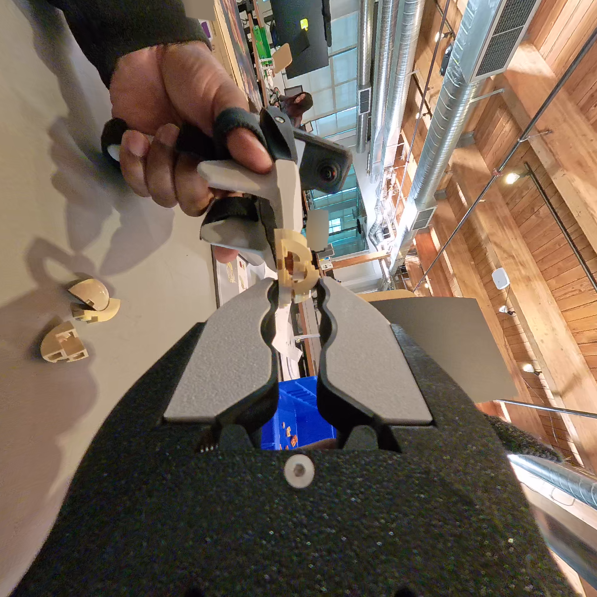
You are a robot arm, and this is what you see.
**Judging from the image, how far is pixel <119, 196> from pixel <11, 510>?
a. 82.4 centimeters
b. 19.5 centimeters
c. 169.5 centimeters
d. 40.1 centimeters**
b

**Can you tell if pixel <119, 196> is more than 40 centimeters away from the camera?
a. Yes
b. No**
b

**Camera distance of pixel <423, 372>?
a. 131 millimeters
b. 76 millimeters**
b

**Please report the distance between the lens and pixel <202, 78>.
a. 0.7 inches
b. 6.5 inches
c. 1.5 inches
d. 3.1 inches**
b

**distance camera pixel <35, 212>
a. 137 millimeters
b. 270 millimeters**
a

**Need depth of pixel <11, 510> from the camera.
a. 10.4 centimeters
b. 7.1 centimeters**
a

